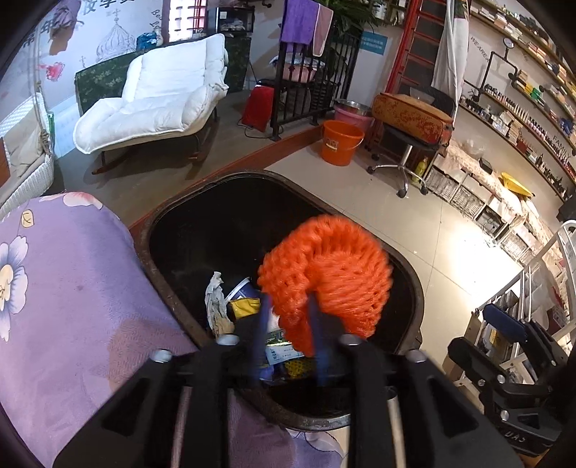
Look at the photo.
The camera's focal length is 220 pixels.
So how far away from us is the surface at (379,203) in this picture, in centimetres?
127.6 cm.
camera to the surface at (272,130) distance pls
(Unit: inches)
56.0 in.
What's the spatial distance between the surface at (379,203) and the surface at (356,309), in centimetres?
130.5 cm.
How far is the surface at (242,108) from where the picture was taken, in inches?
68.3 in.
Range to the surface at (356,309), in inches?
4.5 in.
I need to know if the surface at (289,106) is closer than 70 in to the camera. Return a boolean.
True
